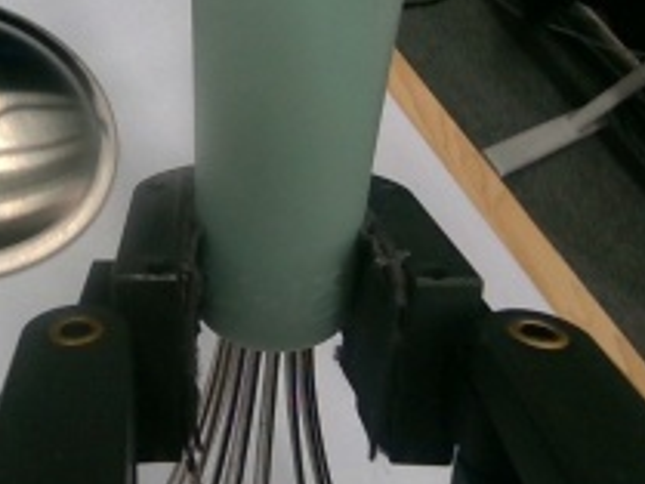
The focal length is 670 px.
**Guess how far point [569, 72] is from the lens.**
About 186.4 cm.

**Guess how far point [4, 115] is from the lens.**
About 27.5 cm.

**Guess how far point [350, 81] is from the lens.**
About 7.5 cm.

**Guess how far point [20, 389] is from the lens.**
About 6.0 cm.

**Guess how far point [584, 13] is from the lens.**
About 193.3 cm.

